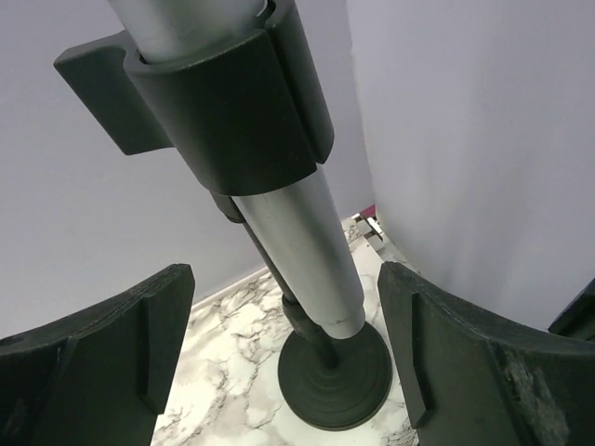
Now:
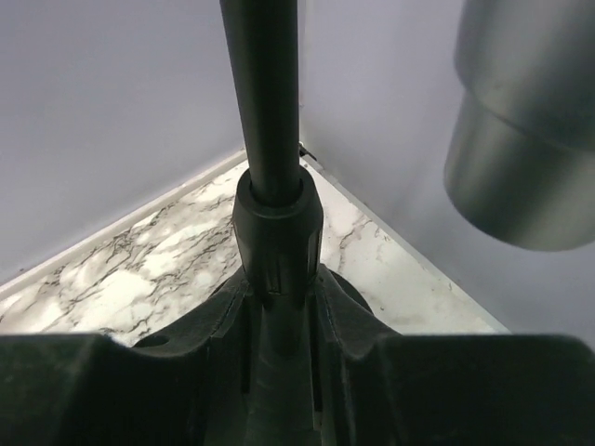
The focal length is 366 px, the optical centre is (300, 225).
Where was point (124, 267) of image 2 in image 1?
[251, 301]
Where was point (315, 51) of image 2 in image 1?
[375, 172]
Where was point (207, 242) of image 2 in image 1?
hidden
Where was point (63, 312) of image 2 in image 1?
[220, 322]
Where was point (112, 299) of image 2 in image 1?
[243, 319]
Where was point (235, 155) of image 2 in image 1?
hidden
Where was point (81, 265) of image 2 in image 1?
[231, 297]
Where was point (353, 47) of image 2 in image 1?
[391, 176]
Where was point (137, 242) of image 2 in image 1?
[260, 287]
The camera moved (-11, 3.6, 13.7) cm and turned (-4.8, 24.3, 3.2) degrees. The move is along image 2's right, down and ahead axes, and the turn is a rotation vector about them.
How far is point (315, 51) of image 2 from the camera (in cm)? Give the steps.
In image 1: (375, 172)
Lens distortion: small
With the camera's turn undone = (375, 172) rotated by (4.8, -24.3, -3.2) degrees = (213, 140)
Disparity in x = 213 - 315 = -102 px
Pixels from centre = 213 - 300 = -87 px
Depth = (focal length * move right - pixels from centre * move ahead) / disparity = (366 * (-11) - (-87) * 13.7) / (-102) = (-4026 - (-1191.9)) / (-102) = -2834.1 / (-102) = 27.8 cm
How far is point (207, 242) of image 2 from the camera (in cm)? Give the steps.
In image 1: hidden, so can't triangulate
Depth ≈ 25.1 cm
